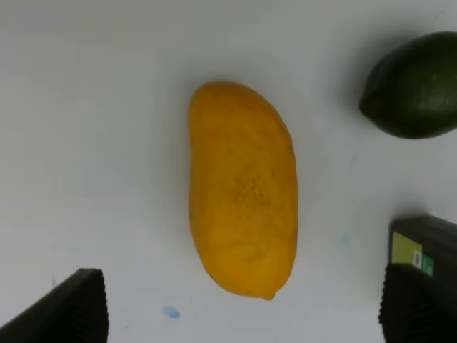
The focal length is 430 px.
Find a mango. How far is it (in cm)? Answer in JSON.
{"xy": [243, 189], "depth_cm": 22.3}
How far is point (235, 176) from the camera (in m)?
0.223
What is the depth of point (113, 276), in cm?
26.9
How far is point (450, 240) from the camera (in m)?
0.243
